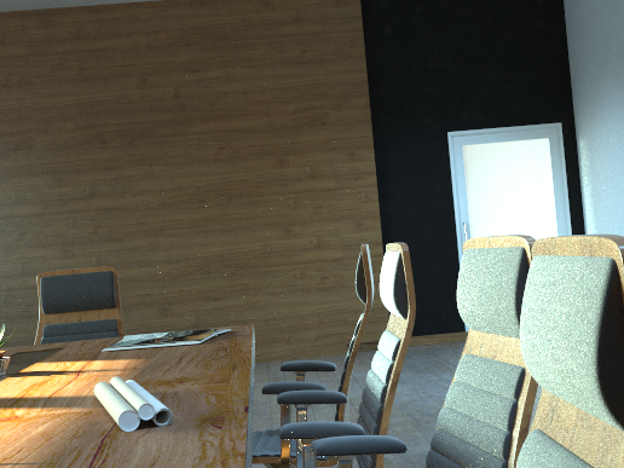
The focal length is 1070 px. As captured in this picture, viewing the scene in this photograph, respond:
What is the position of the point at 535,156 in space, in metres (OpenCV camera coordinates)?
(2.32, -0.80, 11.08)

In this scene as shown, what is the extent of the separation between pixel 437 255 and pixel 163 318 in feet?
9.34

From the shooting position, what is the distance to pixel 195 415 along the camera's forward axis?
2.31 m

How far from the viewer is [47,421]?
7.94ft

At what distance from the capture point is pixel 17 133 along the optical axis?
10697 mm

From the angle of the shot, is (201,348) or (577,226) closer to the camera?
(201,348)

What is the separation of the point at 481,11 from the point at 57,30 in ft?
14.2

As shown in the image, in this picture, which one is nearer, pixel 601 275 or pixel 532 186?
pixel 601 275

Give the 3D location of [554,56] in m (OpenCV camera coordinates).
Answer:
(2.52, -1.85, 11.08)

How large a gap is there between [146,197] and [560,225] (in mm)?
4249

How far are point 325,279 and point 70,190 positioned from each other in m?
2.70

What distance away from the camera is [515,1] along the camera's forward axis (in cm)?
1107

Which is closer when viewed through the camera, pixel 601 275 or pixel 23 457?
pixel 601 275

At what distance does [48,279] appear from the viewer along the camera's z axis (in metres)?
5.31

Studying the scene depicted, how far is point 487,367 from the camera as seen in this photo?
2259 millimetres

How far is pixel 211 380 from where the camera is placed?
2.91m

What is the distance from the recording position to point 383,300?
3173 mm

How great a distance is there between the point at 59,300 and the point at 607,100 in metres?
6.41

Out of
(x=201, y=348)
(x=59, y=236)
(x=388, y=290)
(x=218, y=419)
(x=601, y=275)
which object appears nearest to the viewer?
(x=601, y=275)

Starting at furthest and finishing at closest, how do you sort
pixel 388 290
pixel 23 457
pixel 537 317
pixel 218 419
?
pixel 388 290
pixel 218 419
pixel 23 457
pixel 537 317

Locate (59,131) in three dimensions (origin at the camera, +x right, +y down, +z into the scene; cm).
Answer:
(-251, -102, 1072)

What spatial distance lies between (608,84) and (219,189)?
3914 mm

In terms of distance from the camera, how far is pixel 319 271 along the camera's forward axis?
1083cm
